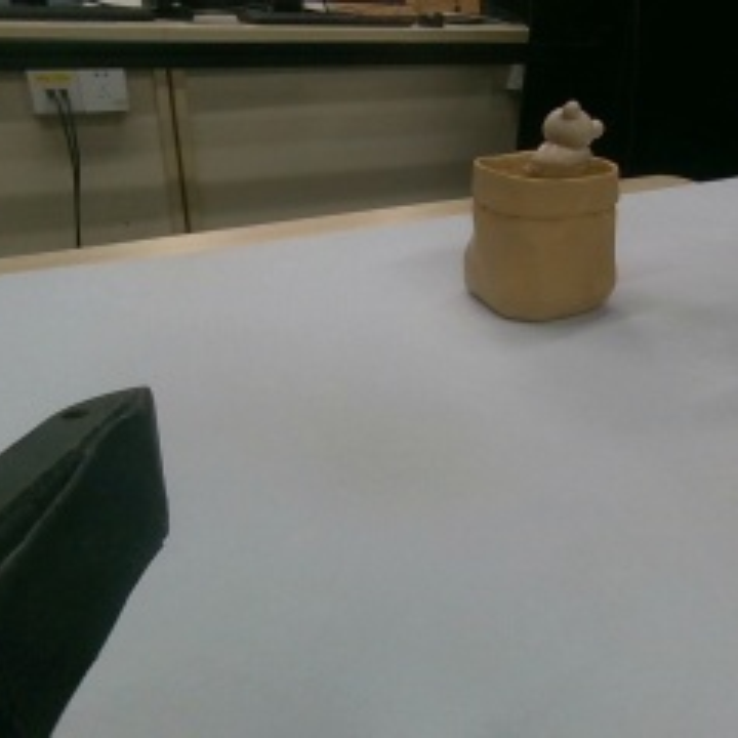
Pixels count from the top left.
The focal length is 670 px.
Question: Give me the width of the tan cup at x=536, y=259, please.
Answer: Approx. 2.9 in.

